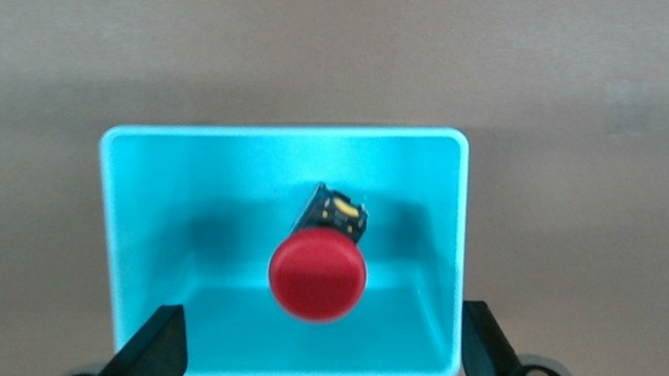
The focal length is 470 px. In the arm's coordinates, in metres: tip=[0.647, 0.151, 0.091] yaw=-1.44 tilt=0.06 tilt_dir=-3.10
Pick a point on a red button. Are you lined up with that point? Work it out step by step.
Red button: at (318, 265)
Going straight down, the gripper lands at: (330, 285)
Error right in the picture ≈ -0.004 m
Error up in the picture ≈ 0.009 m
Picture right, in the arm's axes = (cos(yaw), sin(yaw)) = (cos(-1.44), sin(-1.44)) = (0.130, -0.991)
Picture up, in the arm's axes = (-sin(yaw), cos(yaw)) = (0.991, 0.130)
Move = error right · picture right + error up · picture up = -0.004 · (0.130, -0.991) + 0.009 · (0.991, 0.130) = (0.008, 0.005) m
Target = tip + move = (0.647, 0.151) + (0.008, 0.005) = (0.655, 0.156) m
Distance to move = √(0.008² + 0.005²) = 0.009 m
Lined up (within 0.02 m)? 0.009 < 0.02, so yes
